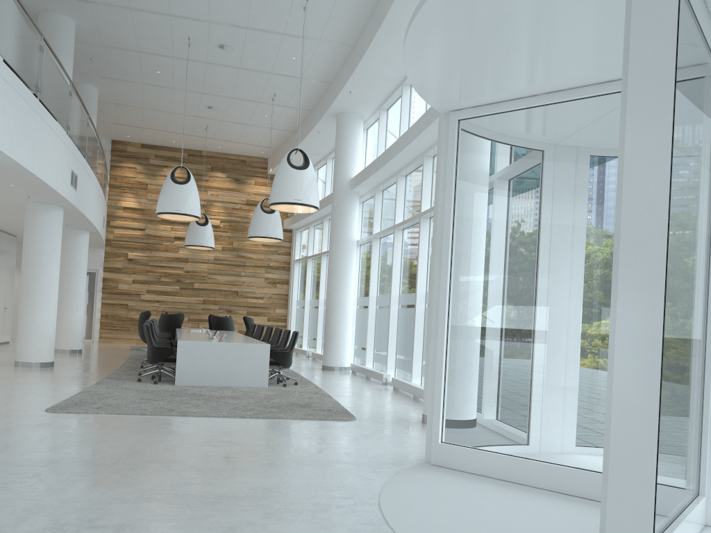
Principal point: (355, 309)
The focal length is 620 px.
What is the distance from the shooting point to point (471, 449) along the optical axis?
516cm

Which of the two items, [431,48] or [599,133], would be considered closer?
[431,48]

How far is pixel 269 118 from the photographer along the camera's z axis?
17143 mm

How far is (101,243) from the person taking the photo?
60.7 feet

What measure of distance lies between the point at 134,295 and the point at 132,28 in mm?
10207

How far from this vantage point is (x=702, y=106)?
2.37 m

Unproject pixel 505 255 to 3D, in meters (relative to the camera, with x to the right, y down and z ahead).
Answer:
(1.24, -0.44, 5.10)

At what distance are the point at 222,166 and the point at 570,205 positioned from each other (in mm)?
18002

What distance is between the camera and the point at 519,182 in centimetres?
505

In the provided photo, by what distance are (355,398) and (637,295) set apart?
7523 millimetres

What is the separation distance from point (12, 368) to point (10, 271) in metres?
7.42

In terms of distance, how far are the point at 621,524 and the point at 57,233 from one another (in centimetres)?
1173

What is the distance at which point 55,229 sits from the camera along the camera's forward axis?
11.7 m

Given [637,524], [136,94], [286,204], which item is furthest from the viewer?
[136,94]

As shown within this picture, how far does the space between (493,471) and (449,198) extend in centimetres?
235

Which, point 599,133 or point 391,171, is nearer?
point 599,133

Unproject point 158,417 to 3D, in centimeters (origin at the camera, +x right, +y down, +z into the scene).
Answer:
(-224, 123, 700)

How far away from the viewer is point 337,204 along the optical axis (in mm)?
14635

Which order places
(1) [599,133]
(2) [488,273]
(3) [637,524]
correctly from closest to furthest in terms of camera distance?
(3) [637,524], (1) [599,133], (2) [488,273]

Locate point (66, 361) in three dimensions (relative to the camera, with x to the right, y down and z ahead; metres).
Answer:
(-6.19, 1.11, 13.17)

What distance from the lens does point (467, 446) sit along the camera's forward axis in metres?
5.23

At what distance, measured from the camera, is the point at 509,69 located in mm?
4491

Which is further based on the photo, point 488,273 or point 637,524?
point 488,273
